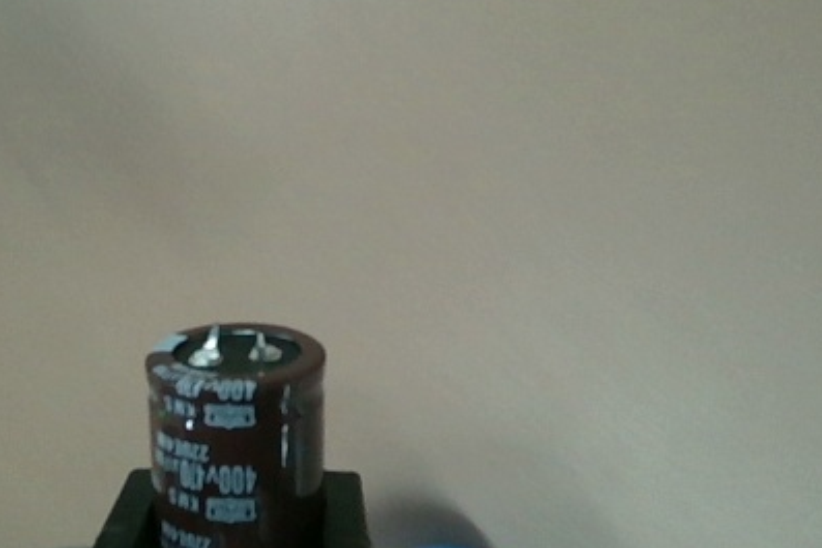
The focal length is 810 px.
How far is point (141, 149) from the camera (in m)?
0.32
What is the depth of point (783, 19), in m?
0.30
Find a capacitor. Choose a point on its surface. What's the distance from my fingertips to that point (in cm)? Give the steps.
Where the fingertips would meet: pixel (241, 545), depth ≈ 16.4 cm
Capacitor: pixel (232, 387), depth ≈ 12.1 cm
Ahead = object depth − fingertip depth = 12.1 − 16.4 = -4.3 cm
Right of the fingertips ≈ 0.1 cm
Down from the fingertips ≈ -4.0 cm
Total distance = √(ahead² + right² + down²) = √((-4.3)² + 0.1² + (-4.0)²) = 5.9 cm
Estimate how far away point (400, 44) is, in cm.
31.0
